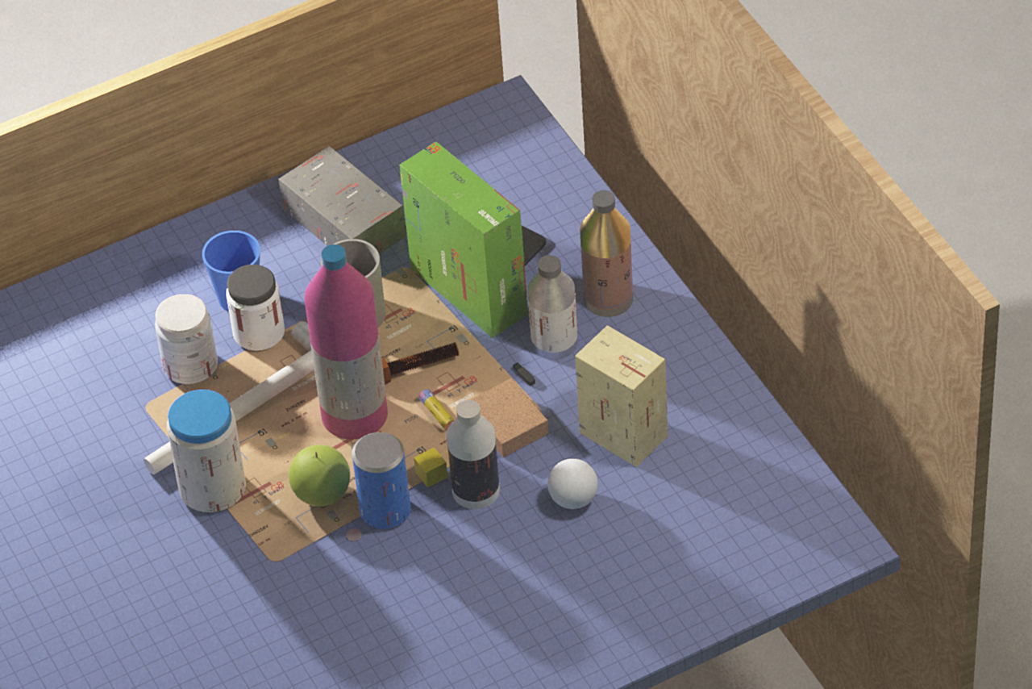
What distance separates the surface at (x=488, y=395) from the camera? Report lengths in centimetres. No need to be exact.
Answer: 480 cm
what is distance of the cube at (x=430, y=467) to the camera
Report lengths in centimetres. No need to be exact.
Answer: 472 cm
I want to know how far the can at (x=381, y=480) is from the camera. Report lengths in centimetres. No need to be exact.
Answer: 462 cm
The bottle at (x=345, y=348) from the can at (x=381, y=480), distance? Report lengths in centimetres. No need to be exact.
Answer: 18 cm
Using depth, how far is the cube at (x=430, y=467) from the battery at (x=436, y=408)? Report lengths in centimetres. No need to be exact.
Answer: 11 cm
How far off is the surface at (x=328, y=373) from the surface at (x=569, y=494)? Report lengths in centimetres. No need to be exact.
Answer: 35 cm
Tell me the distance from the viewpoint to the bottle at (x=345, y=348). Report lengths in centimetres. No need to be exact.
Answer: 467 cm
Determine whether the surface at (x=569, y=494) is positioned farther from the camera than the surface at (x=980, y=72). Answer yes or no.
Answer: no
